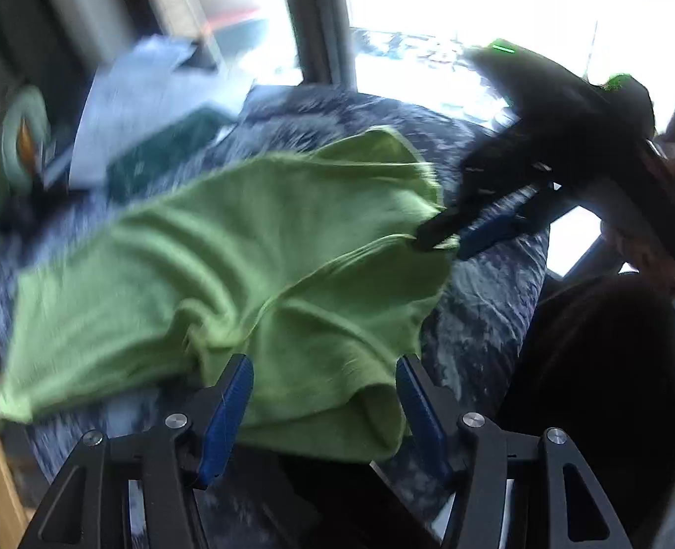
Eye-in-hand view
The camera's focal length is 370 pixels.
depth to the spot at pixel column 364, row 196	29.4 cm
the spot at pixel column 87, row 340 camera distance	27.2 cm
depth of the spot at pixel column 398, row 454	20.4 cm
